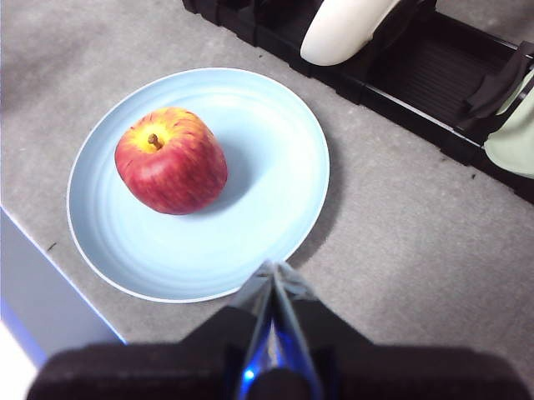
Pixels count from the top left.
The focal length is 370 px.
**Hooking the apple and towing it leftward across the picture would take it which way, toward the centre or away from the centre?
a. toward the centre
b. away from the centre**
b

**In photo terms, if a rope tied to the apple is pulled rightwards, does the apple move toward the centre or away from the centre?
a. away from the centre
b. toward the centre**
b

